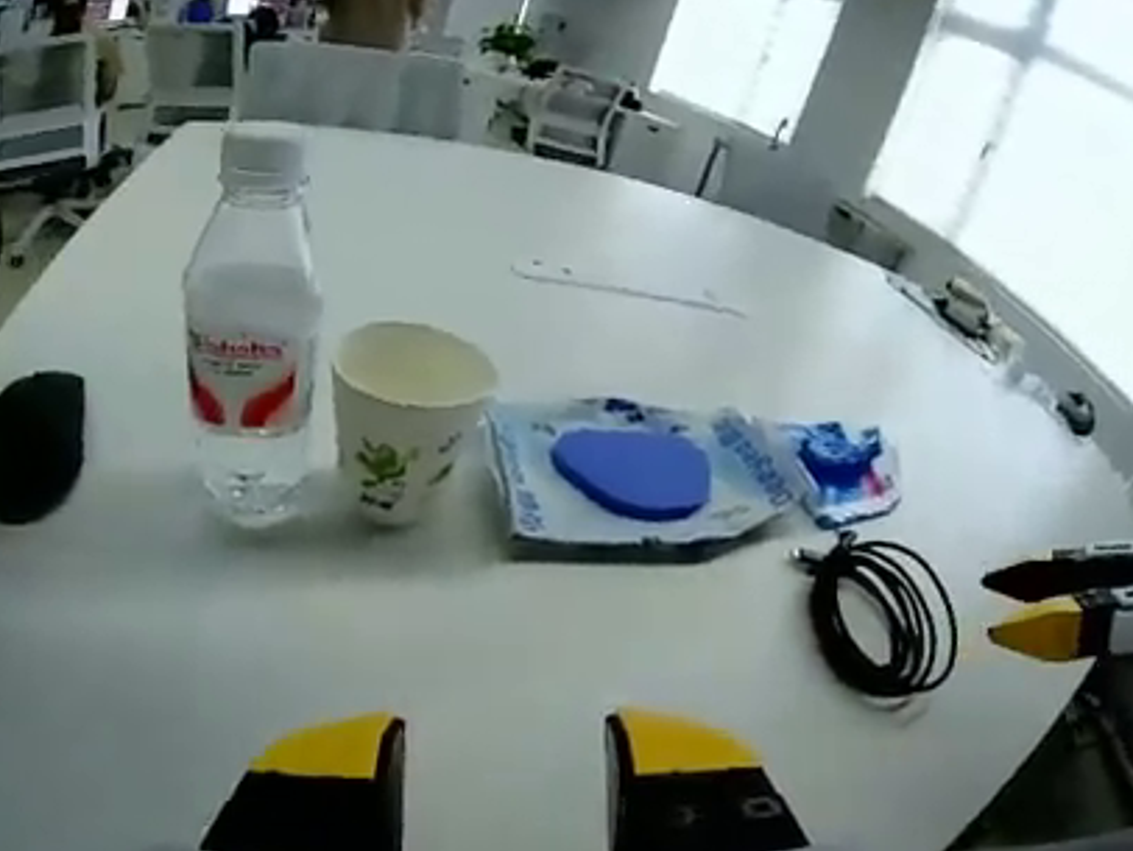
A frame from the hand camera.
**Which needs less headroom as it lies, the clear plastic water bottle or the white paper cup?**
the white paper cup

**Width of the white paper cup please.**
around 0.058m

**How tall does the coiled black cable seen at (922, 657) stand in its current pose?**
around 0.015m

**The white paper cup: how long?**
around 0.089m

